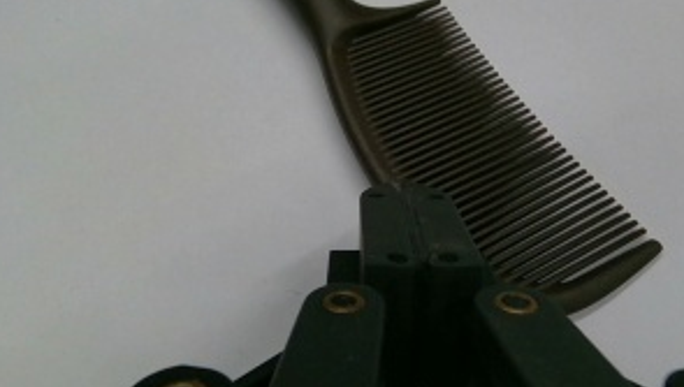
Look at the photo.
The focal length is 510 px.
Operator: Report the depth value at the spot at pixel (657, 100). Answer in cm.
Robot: 14.8cm.
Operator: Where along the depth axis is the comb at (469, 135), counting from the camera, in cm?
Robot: 14.5cm.
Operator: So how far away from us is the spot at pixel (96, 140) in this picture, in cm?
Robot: 16.7cm.
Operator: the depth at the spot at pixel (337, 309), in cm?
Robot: 6.8cm.
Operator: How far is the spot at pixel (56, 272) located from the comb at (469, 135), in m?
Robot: 0.123m.
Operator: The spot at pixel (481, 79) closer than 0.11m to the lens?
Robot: Nope.
